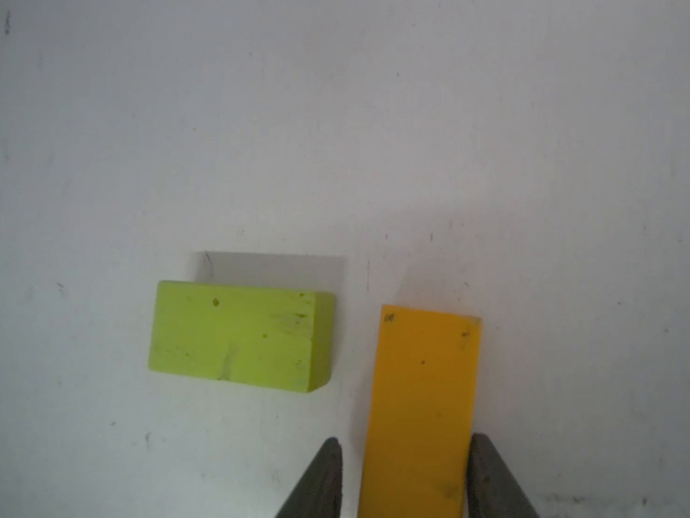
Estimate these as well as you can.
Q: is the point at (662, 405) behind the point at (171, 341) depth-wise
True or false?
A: false
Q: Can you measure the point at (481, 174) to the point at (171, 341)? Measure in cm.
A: 11.2
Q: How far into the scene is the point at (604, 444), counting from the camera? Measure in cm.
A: 7.6
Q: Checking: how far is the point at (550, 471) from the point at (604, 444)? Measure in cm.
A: 1.6
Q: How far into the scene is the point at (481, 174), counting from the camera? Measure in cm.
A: 9.7
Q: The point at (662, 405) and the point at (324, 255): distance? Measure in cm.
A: 10.6
